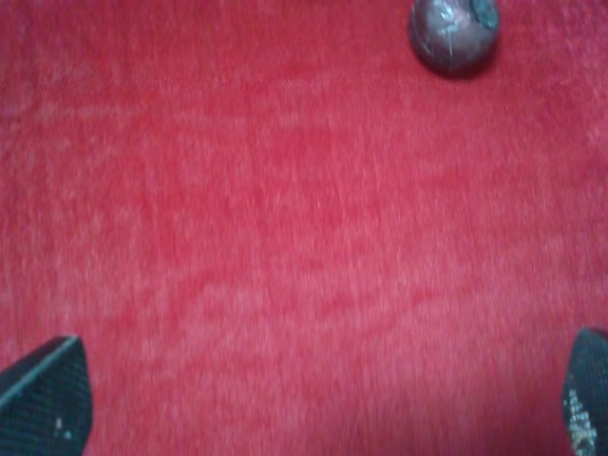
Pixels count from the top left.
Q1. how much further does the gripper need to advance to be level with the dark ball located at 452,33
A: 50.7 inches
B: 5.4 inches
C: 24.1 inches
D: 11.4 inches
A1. D

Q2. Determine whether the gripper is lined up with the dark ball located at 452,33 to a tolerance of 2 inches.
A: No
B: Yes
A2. A

